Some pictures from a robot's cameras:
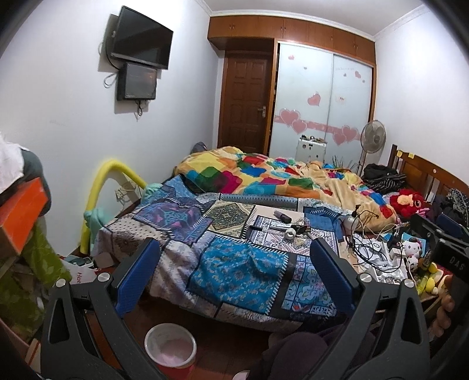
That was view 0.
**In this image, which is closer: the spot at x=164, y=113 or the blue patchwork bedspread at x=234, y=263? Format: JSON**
{"answer": "blue patchwork bedspread at x=234, y=263"}

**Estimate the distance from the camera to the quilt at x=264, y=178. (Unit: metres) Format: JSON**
{"answer_m": 1.00}

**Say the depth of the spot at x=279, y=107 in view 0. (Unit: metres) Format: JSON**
{"answer_m": 2.14}

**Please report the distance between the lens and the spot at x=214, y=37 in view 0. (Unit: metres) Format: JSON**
{"answer_m": 1.86}

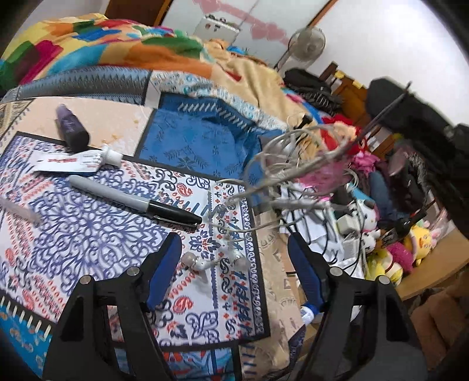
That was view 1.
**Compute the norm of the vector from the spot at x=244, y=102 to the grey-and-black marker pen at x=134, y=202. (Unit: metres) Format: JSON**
{"answer_m": 0.30}

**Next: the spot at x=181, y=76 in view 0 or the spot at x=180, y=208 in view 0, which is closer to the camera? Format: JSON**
{"answer": "spot at x=180, y=208 in view 0"}

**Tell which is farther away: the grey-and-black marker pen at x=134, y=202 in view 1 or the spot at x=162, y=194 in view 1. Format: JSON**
{"answer": "spot at x=162, y=194 in view 1"}

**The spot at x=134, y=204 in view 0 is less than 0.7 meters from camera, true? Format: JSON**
{"answer": false}

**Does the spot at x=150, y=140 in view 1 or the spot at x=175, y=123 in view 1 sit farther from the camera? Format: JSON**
{"answer": "spot at x=175, y=123 in view 1"}

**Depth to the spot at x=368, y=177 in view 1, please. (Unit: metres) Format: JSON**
{"answer_m": 0.64}

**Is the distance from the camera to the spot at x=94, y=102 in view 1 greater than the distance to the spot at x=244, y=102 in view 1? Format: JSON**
{"answer": false}

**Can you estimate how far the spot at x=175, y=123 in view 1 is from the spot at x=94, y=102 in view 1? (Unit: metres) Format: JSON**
{"answer_m": 0.12}

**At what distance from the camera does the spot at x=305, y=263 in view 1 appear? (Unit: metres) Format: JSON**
{"answer_m": 0.08}

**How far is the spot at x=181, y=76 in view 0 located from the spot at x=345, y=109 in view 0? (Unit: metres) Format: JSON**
{"answer_m": 2.11}

